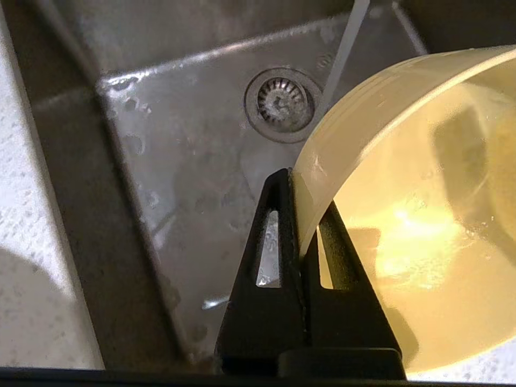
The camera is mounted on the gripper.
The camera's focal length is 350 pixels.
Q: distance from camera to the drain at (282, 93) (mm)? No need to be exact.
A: About 497mm
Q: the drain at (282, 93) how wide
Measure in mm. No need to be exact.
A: About 102mm
